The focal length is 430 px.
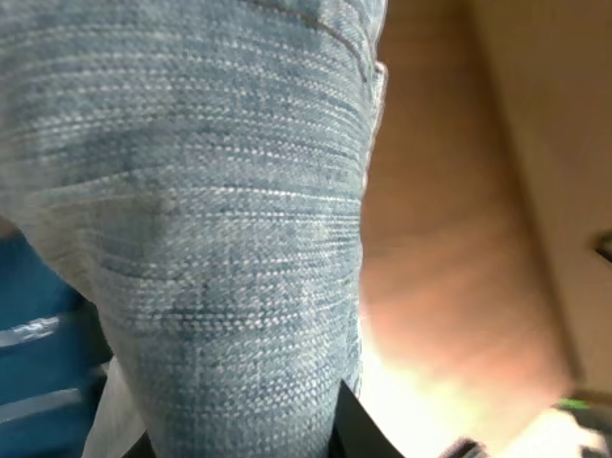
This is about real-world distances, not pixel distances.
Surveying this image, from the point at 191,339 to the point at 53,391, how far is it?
32.2cm

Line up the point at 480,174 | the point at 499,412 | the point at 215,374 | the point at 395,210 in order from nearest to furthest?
1. the point at 215,374
2. the point at 395,210
3. the point at 499,412
4. the point at 480,174

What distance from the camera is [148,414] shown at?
6.1 cm

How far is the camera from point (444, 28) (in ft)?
2.641

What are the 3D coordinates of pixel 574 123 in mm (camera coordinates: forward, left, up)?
(799, -475, 187)

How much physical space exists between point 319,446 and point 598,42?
90.1cm

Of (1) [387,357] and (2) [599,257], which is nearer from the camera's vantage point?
(1) [387,357]

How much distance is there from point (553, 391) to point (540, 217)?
0.327 m

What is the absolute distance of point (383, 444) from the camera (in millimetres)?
60

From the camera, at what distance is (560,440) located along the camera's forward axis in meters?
0.819

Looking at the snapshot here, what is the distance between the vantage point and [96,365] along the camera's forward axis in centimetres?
33.7

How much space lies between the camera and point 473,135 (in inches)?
31.54

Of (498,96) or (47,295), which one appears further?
(498,96)

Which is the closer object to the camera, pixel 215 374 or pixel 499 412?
pixel 215 374

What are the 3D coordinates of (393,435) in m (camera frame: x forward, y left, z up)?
(0.591, -0.119, -0.283)

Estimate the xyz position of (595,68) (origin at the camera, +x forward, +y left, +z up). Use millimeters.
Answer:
(759, -484, 270)

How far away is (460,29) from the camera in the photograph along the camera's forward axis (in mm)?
834

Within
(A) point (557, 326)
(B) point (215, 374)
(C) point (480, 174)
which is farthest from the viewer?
(A) point (557, 326)

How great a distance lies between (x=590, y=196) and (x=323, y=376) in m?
0.897

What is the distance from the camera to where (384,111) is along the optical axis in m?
0.678

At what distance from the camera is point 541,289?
2.782 ft

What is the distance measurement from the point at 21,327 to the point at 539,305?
843 millimetres

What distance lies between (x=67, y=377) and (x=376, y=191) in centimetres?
46.8
